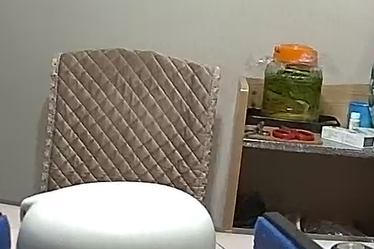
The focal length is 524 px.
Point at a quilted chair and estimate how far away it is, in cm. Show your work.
Position in the image: (129, 111)
Edge pixels: (46, 115), (213, 129)
Apparent size = sqrt((213 - 46)**2 + (129 - 115)**2) = 168 px
Physical size ~ 43.0 cm
Distance from the camera = focal length * physical size / apparent size = 524 * 43.0 / 168 = 134.1 cm
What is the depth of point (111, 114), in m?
1.32
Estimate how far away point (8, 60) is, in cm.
154.2
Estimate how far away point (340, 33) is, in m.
1.32
